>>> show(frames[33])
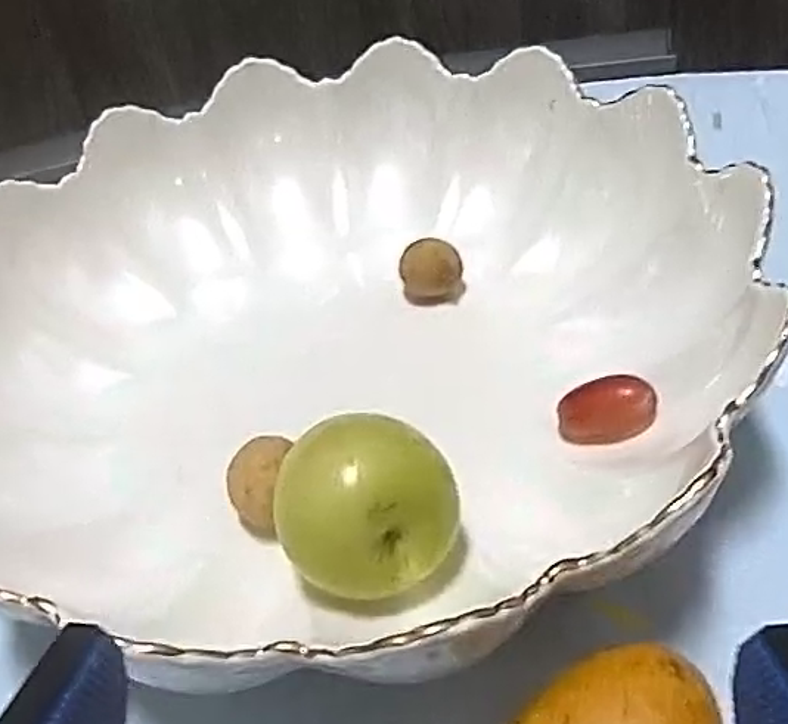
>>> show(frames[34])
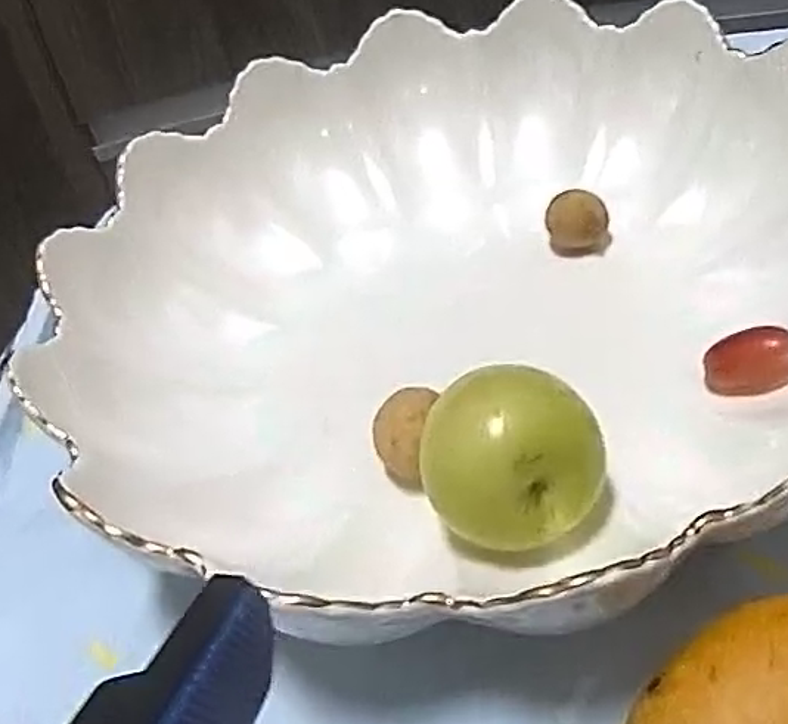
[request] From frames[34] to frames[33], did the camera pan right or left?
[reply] right
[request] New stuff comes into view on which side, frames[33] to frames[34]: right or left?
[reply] left
